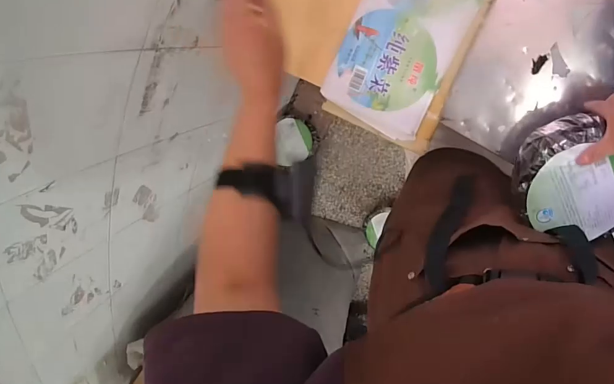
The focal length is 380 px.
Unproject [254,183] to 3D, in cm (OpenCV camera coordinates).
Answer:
(-5.3, -0.7, 38.1)

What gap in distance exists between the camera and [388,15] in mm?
464

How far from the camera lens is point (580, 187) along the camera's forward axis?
37.6cm

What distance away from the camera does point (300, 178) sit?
1.358ft

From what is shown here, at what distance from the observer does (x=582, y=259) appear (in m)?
0.31

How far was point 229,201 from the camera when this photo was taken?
373 millimetres

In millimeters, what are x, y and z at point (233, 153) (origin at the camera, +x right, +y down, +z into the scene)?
(-77, -36, 390)

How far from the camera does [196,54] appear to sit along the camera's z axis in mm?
699

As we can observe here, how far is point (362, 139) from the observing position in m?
1.27

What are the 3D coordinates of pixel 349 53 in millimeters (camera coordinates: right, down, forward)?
(54, -190, 501)

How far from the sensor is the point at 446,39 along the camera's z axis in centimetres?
44.6

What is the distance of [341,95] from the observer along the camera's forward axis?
524mm
